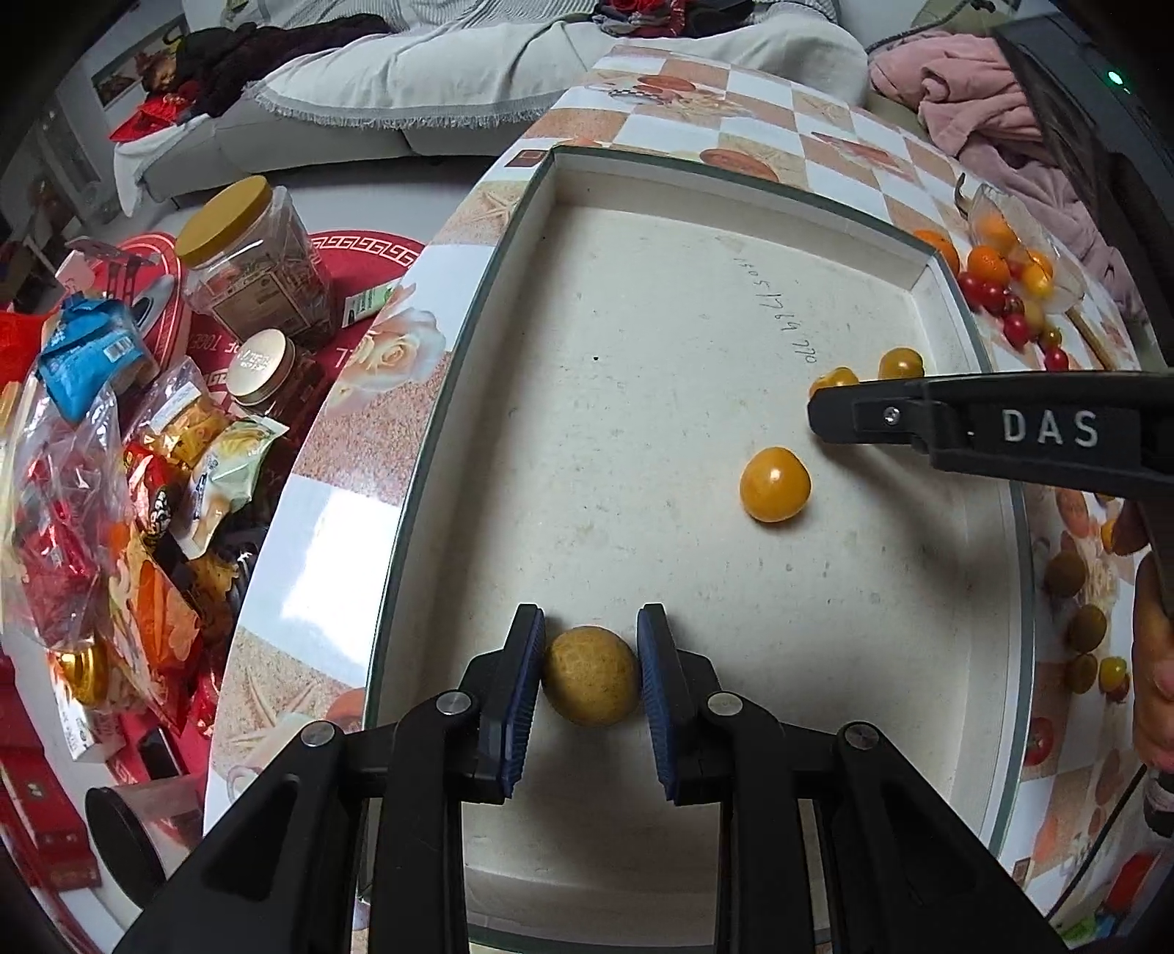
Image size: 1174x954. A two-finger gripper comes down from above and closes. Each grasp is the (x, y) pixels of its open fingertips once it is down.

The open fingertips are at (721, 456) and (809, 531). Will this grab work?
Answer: Yes

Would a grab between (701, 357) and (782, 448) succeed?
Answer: No

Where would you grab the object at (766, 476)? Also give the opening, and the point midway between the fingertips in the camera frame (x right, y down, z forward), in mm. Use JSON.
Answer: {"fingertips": [[720, 445], [806, 547]], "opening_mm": 44, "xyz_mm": [56, -2, 139]}

